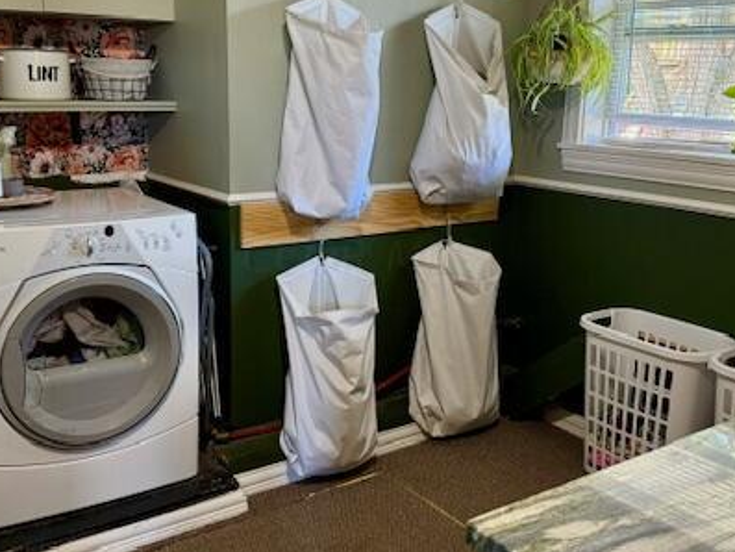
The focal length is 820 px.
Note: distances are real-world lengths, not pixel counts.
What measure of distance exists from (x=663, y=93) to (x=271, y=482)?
198cm

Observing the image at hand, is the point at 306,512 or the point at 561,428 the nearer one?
the point at 306,512

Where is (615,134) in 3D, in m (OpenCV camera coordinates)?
(0.95, -0.54, 3.17)

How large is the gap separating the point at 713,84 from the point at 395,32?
1.12 meters

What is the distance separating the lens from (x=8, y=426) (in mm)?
2306

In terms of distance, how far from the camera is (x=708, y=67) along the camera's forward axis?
9.35 feet

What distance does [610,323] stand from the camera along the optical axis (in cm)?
309

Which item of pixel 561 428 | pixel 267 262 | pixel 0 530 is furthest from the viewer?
pixel 561 428

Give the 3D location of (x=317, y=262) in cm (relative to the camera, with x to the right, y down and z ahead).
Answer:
(-17, -5, 287)

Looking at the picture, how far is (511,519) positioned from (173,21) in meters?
2.39

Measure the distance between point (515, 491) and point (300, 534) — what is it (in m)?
0.78

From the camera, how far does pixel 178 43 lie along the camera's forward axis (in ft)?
9.47

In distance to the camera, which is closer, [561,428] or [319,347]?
[319,347]

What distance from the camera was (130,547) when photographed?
2485 millimetres

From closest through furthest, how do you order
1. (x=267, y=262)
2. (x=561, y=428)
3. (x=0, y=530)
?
(x=0, y=530)
(x=267, y=262)
(x=561, y=428)

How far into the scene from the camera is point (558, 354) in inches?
130

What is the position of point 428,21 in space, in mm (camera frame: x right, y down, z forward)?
(220, -917, 2949)

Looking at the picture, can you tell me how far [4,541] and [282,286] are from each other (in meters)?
1.12

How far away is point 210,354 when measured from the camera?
8.98ft

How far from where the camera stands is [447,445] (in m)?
3.22

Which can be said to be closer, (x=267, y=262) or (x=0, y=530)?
(x=0, y=530)

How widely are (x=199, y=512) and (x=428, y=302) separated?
1119 millimetres

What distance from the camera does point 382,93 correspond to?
9.76ft
